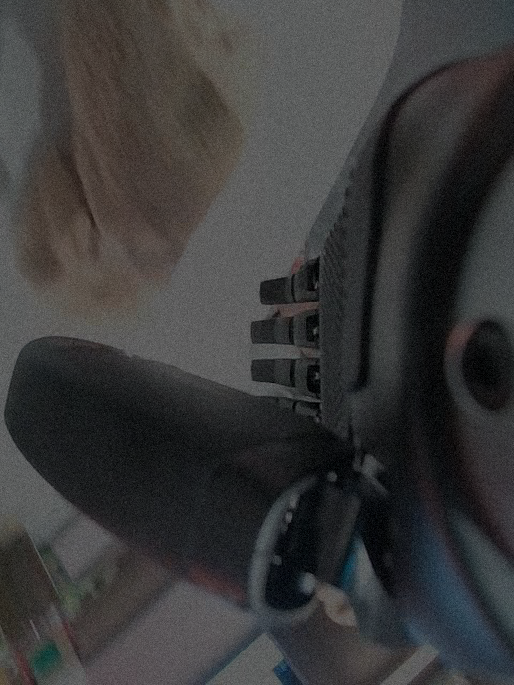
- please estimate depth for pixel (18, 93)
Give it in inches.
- roughly 4.5 inches
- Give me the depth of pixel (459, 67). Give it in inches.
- roughly 1.7 inches
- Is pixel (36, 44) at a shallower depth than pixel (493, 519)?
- no
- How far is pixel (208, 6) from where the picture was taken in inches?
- roughly 4.4 inches
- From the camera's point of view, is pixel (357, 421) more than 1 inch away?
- yes
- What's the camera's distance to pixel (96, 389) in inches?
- roughly 2.8 inches
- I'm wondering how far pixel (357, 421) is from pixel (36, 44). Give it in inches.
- roughly 6.2 inches
